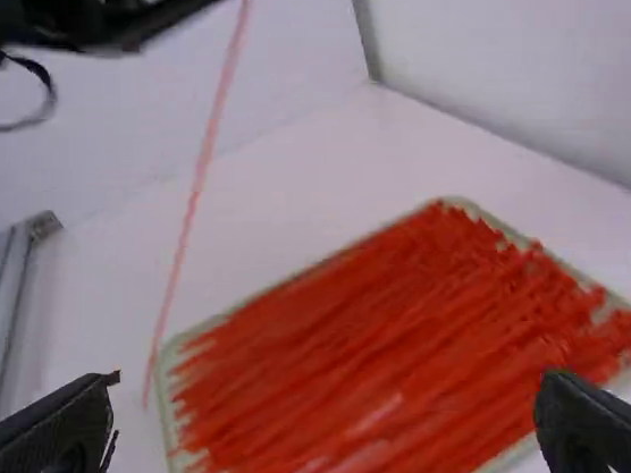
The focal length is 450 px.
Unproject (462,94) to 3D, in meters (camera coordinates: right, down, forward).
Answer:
(0.222, -0.215, 0.665)

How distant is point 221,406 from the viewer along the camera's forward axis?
0.38m

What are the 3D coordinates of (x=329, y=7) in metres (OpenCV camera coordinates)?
(0.025, -0.395, 0.759)

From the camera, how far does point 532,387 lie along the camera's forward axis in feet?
1.02

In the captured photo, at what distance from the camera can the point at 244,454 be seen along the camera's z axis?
341mm

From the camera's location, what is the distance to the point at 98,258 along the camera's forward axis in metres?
0.64

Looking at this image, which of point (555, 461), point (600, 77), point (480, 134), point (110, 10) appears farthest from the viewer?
point (480, 134)

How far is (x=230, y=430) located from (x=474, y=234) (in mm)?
295

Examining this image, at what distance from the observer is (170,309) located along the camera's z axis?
20.11 inches

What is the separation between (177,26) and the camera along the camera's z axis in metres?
0.21

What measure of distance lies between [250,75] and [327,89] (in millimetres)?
150

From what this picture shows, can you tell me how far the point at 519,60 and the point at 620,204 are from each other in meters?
0.22

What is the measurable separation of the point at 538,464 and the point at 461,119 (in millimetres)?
500

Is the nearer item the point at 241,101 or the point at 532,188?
the point at 532,188

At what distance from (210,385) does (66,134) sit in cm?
50.0

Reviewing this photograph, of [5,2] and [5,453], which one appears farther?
[5,2]

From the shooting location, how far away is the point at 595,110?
1.545 feet

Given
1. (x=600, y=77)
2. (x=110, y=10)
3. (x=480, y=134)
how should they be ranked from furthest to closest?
1. (x=480, y=134)
2. (x=600, y=77)
3. (x=110, y=10)

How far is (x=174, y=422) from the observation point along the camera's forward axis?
0.39 meters

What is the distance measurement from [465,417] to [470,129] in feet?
1.43

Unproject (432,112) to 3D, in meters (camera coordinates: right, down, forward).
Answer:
(0.185, -0.195, 0.696)

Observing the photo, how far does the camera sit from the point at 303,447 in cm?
32.9

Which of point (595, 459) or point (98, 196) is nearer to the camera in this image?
point (595, 459)
